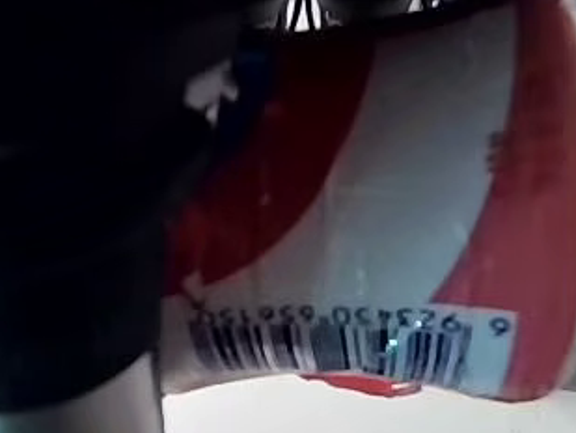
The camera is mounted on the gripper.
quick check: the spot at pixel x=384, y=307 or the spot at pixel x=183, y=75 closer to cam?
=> spot at pixel x=183, y=75
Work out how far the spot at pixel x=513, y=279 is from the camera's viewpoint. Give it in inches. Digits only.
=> 3.2
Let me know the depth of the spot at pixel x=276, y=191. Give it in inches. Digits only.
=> 3.2
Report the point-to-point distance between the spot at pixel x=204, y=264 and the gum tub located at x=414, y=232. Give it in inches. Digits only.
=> 1.2
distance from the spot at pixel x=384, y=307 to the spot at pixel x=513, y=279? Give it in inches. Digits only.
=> 0.7
